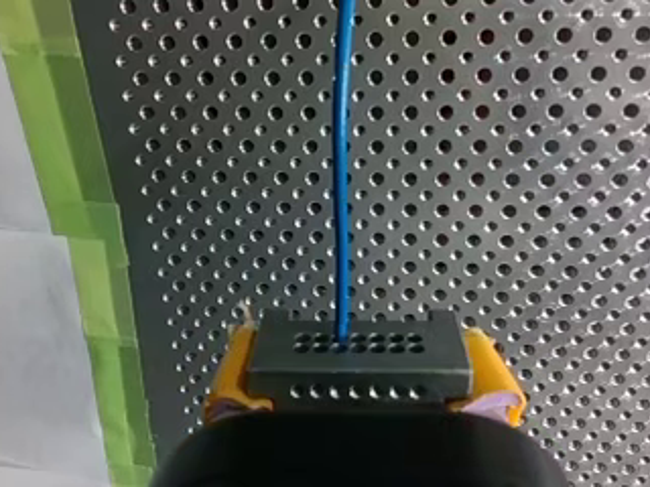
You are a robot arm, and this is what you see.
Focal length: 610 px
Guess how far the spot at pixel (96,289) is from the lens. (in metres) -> about 0.444 metres
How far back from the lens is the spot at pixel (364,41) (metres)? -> about 0.342 metres
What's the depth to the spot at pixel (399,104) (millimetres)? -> about 353 millimetres
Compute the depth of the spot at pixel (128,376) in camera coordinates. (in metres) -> about 0.474 metres
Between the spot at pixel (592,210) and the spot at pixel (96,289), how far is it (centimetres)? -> about 33.7 centimetres
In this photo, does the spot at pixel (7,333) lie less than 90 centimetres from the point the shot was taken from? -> yes
